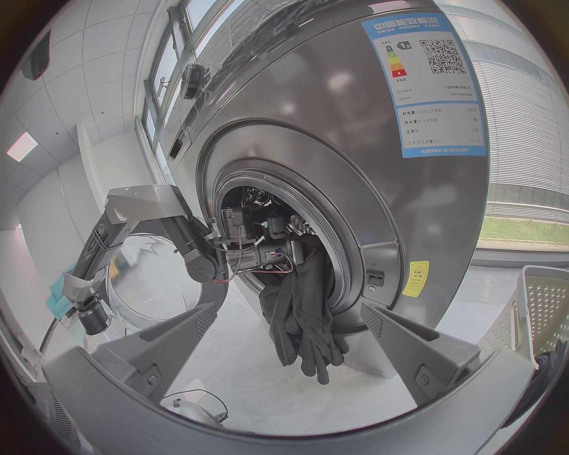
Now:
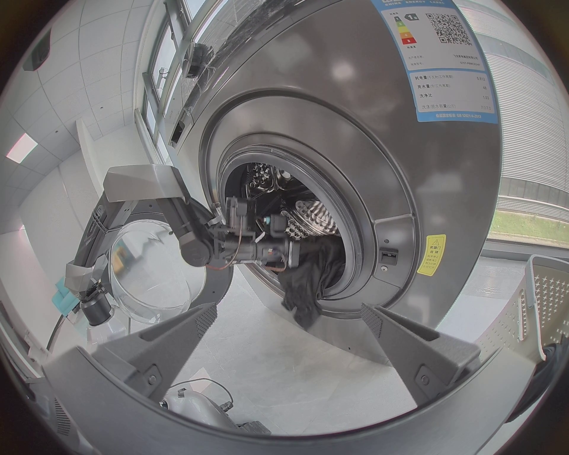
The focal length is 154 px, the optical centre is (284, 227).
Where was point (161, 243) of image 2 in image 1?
[155, 254]
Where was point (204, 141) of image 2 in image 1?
[201, 161]
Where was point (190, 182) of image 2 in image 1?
[190, 198]
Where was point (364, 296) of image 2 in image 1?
[355, 312]
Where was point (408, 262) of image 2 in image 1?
[394, 284]
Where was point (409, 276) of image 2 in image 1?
[395, 296]
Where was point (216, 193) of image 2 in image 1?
[212, 207]
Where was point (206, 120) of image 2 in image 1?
[203, 141]
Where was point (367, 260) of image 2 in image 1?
[356, 281]
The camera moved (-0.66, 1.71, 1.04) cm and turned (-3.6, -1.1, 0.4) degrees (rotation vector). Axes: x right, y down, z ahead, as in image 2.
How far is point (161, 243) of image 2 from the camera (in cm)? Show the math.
Same point in image 1: (155, 254)
Lens distortion: too large to triangulate
Estimated depth ≈ 33.1 cm
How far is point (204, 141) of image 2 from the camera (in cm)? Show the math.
Same point in image 1: (201, 161)
Lens distortion: too large to triangulate
Estimated depth ≈ 25.0 cm
